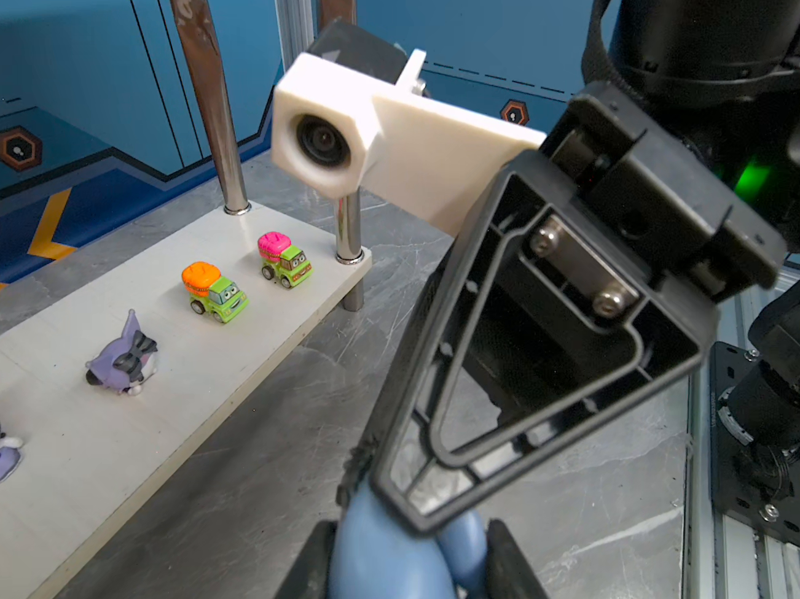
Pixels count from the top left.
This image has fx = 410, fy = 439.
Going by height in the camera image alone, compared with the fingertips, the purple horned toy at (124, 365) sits higher.
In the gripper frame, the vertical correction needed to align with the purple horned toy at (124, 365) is 2.8 inches down.
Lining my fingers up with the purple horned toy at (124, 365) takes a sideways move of 7.7 inches left.
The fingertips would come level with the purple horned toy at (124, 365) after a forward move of 6.7 inches.
